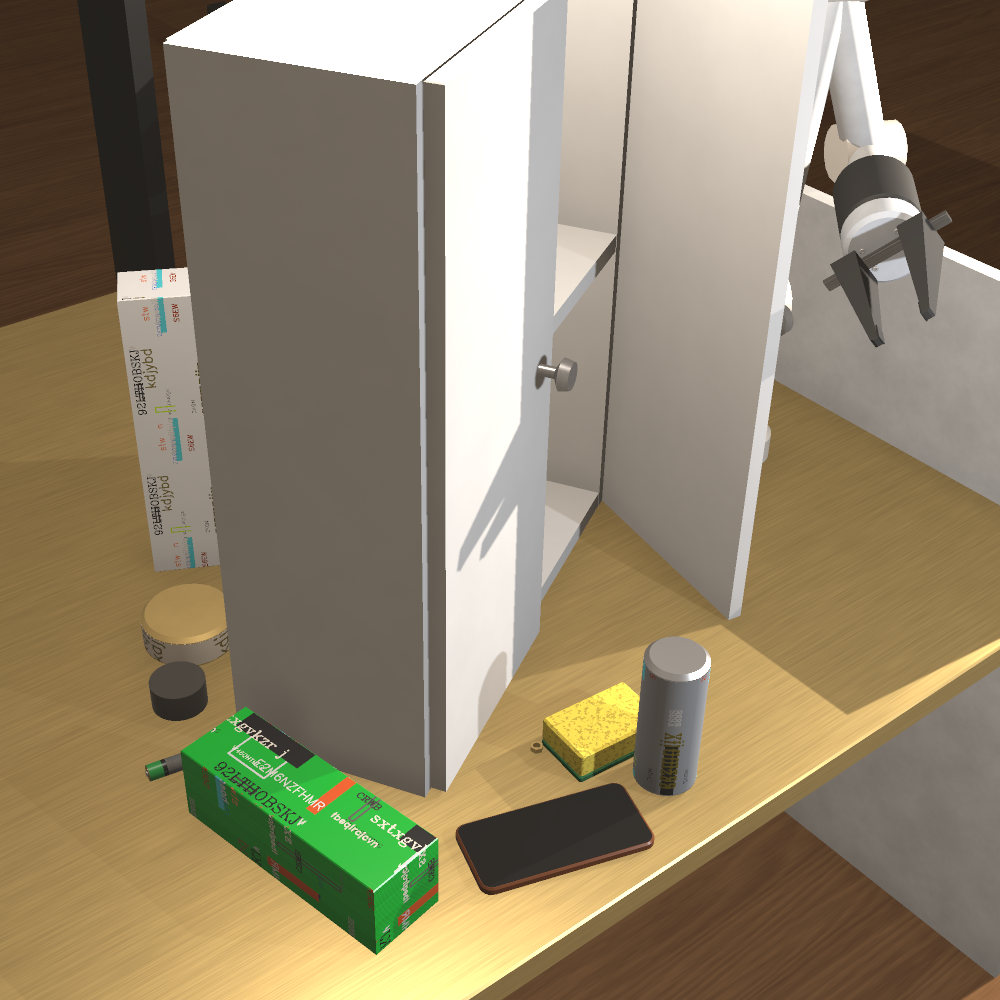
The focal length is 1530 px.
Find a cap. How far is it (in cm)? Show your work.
Location: (178, 691)
Opposite edges: (174, 662), (182, 720)
Size in the image = √((182 - 174)² + (720 - 662)²) = 59 px
Actual size ≈ 5.2 cm
Distance from the camera = focal length × actual size / size in the image = 1530 × 5.2 / 59 = 134.8 cm
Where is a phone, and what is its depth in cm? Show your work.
Location: (553, 838)
Opposite edges: (467, 863), (639, 812)
Size in the image = √((639 - 467)² + (863 - 812)²) = 179 px
Actual size ≈ 14.8 cm
Distance from the camera = focal length × actual size / size in the image = 1530 × 14.8 / 179 = 126.5 cm
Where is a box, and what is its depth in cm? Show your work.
Location: (312, 828)
Opposite edges: (199, 738), (425, 911)
Size in the image = √((425 - 199)² + (911 - 738)²) = 285 px
Actual size ≈ 22.5 cm
Distance from the camera = focal length × actual size / size in the image = 1530 × 22.5 / 285 = 120.8 cm
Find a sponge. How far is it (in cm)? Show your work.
Location: (594, 732)
Opposite edges: (581, 701), (613, 766)
Size in the image = √((613 - 581)² + (766 - 701)²) = 72 px
Actual size ≈ 6.2 cm
Distance from the camera = focal length × actual size / size in the image = 1530 × 6.2 / 72 = 131.8 cm
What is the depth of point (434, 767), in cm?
124.8
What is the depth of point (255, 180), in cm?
98.9
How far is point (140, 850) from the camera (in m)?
1.21
